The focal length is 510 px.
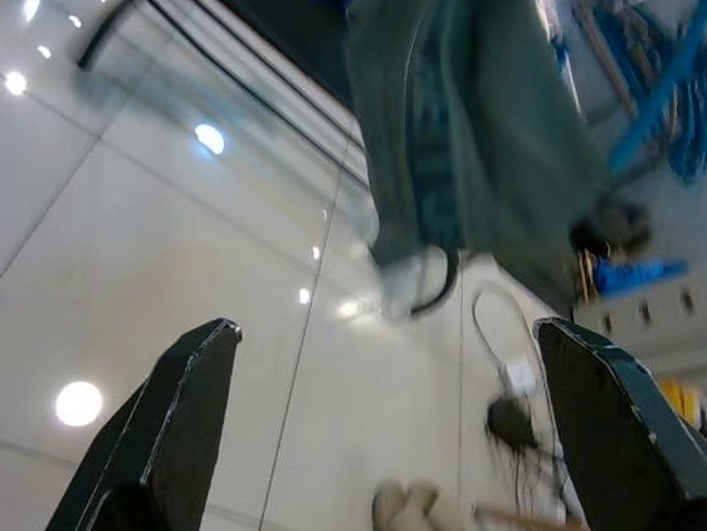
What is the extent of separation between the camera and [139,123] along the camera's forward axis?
37.35 inches

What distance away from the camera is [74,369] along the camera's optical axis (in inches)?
29.33

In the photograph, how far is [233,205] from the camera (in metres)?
1.04

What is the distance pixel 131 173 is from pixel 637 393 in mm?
954

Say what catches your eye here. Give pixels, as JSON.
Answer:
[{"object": "garment", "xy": [472, 121]}]

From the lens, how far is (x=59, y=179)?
32.24 inches

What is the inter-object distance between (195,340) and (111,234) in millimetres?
837

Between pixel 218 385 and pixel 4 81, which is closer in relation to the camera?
pixel 218 385

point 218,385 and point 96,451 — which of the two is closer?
point 96,451

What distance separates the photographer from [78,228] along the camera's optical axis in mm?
814

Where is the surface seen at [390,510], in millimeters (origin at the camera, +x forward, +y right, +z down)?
(1003, 73, 484)

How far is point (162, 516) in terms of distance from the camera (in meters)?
0.07

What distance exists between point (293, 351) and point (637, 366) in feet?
3.16

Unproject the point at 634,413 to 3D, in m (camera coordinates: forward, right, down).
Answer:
(0.075, 0.041, 0.022)

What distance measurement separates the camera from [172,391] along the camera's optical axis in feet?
0.26

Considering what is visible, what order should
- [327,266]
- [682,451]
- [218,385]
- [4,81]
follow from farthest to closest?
[327,266], [4,81], [218,385], [682,451]

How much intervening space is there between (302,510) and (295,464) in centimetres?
7.9

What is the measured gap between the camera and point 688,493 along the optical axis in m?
0.06
